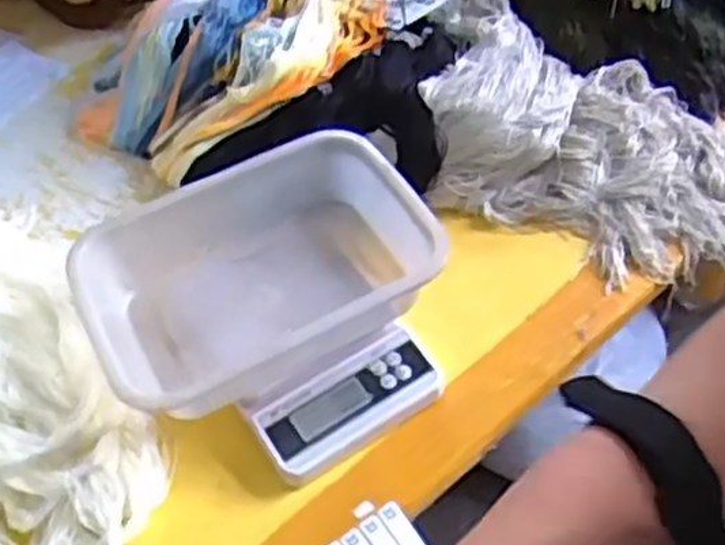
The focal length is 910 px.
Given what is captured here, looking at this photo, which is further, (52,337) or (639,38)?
(639,38)

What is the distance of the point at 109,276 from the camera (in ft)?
2.603

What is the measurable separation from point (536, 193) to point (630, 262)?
0.112 meters

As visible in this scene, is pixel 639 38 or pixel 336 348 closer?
pixel 336 348

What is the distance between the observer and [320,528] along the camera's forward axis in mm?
707

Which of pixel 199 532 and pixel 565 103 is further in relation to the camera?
pixel 565 103

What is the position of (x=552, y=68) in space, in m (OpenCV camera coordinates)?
(0.202, -0.217, 0.946)

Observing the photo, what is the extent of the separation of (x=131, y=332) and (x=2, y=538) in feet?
0.593

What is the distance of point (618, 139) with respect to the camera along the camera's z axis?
89.8 centimetres

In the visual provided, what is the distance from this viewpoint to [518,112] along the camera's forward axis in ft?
2.925

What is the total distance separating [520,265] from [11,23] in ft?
2.624

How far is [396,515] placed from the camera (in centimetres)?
70.6

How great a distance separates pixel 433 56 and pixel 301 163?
0.197 metres

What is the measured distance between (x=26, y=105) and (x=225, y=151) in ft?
0.992

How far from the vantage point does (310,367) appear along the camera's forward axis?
745 mm

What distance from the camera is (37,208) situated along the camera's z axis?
980mm

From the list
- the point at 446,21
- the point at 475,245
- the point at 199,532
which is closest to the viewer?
the point at 199,532

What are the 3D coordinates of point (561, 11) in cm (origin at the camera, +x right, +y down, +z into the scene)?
(21.9, -28.8, 97.8)

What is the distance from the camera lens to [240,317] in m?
0.767

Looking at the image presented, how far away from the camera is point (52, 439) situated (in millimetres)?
709

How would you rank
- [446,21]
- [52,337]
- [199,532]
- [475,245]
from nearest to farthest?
[199,532] < [52,337] < [475,245] < [446,21]

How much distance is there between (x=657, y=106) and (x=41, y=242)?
0.648 metres

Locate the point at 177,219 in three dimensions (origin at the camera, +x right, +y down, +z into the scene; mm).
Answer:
(-166, -49, 818)
